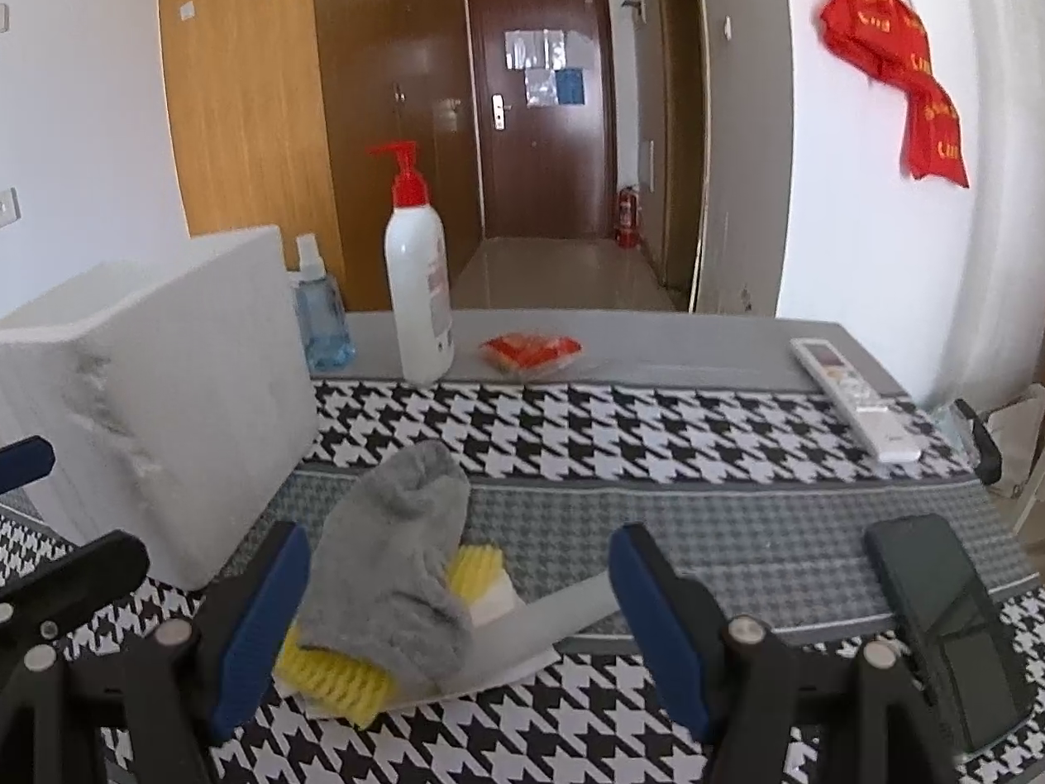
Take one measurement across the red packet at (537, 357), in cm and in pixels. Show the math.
Actual size ~ 8.5 cm
Opposite edges: (481, 354), (574, 359)
Size in pixels = sqrt((574 - 481)**2 + (359 - 354)**2) = 93 px
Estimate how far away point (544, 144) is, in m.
3.390
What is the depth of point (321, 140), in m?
1.293
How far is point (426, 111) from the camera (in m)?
2.209
